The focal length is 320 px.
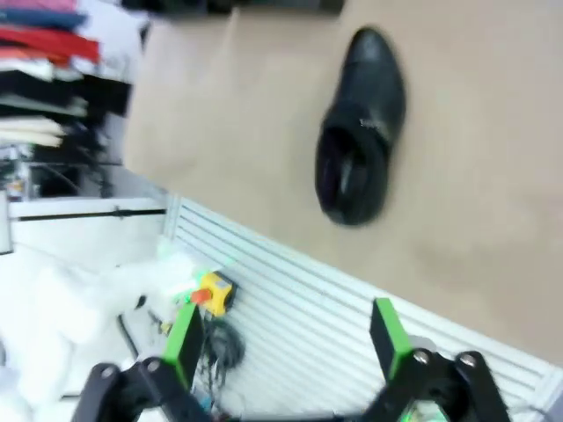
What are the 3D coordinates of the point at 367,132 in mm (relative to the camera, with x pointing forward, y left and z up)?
(332, -97, 94)

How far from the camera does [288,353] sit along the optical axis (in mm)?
685

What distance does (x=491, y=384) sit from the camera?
7.6 cm

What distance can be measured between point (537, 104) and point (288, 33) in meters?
0.39

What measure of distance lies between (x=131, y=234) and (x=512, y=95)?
1119 mm

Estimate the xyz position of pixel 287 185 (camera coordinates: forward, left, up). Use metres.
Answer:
(0.493, -0.013, 0.051)

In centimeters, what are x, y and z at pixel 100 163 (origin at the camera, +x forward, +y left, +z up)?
(246.6, 156.1, 47.9)

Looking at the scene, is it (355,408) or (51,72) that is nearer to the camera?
(355,408)

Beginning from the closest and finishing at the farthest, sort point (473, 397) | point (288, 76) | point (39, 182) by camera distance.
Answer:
point (473, 397) < point (288, 76) < point (39, 182)

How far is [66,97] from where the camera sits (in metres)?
1.37

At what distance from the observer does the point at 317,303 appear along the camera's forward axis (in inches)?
25.06

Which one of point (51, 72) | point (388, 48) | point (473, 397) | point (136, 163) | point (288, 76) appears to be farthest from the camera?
point (51, 72)

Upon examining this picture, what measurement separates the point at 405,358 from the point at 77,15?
6.425 feet

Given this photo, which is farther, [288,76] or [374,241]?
[288,76]

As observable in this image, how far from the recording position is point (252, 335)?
29.16 inches

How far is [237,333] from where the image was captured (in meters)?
0.77

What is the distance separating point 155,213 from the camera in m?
1.11

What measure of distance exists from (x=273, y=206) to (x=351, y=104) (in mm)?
223

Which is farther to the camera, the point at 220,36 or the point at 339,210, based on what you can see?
the point at 220,36

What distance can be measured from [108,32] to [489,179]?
10.915 ft

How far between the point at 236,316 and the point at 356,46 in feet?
2.14

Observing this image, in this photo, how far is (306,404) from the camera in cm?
66.4

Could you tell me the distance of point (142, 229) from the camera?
1079 millimetres
